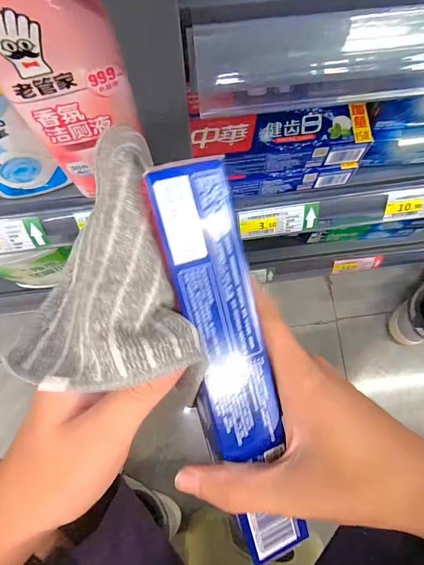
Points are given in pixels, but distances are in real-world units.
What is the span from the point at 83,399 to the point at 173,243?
0.280 feet

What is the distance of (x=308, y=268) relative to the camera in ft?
2.267

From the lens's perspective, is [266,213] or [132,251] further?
[266,213]

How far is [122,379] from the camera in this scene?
139mm

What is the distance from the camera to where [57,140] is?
0.863 feet

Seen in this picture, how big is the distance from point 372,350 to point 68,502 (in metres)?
0.700

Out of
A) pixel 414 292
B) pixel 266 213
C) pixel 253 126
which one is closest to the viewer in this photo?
pixel 253 126

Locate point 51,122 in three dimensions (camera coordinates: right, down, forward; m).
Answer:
(-0.110, -0.110, 0.244)

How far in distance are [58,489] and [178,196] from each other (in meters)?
0.146

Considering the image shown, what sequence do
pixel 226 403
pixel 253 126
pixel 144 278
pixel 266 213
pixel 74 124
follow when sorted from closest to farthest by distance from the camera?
pixel 144 278, pixel 226 403, pixel 74 124, pixel 253 126, pixel 266 213

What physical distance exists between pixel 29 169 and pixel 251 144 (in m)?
0.205

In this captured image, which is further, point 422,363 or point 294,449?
point 422,363

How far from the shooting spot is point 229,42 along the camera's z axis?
0.203 metres

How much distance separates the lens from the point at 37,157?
0.306 meters

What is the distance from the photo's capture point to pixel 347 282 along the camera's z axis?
2.452 ft

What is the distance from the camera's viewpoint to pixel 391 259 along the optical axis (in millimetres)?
679

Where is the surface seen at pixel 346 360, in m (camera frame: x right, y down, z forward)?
(0.281, 0.164, 0.719)

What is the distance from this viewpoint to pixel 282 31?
210 millimetres

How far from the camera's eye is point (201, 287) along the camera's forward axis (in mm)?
167

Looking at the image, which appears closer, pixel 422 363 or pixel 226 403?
pixel 226 403

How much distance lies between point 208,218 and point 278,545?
0.189 m

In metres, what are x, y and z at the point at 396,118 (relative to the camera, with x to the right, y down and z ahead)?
(0.180, -0.159, 0.347)

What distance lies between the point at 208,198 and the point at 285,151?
212 millimetres
